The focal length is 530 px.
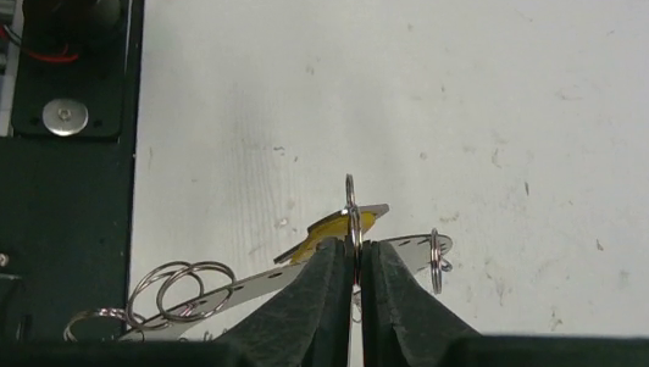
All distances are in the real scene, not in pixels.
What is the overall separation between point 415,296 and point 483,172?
0.409 m

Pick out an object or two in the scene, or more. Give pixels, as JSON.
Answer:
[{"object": "split ring", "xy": [351, 192]}, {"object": "keyring", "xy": [231, 302]}, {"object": "yellow-headed key", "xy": [336, 233]}]

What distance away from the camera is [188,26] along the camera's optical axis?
0.454 m

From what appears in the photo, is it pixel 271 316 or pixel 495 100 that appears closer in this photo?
pixel 271 316

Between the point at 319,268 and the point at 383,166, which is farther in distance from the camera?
the point at 383,166

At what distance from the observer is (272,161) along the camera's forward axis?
0.434 m

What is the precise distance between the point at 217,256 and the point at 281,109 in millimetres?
135

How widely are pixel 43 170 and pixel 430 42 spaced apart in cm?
35.5

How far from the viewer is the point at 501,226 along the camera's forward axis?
0.473 metres

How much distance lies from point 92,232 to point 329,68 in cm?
23.6

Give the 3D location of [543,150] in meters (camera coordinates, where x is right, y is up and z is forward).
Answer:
(0.220, 0.033, 0.515)

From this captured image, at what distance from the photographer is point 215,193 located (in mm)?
413

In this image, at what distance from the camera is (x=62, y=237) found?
372 mm

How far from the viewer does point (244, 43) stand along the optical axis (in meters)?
0.463

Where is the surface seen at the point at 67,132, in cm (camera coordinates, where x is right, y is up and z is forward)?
(-18.2, 3.7, 39.1)

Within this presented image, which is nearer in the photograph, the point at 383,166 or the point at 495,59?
the point at 383,166

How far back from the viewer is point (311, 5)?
495 mm

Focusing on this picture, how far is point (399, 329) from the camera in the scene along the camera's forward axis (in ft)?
0.273
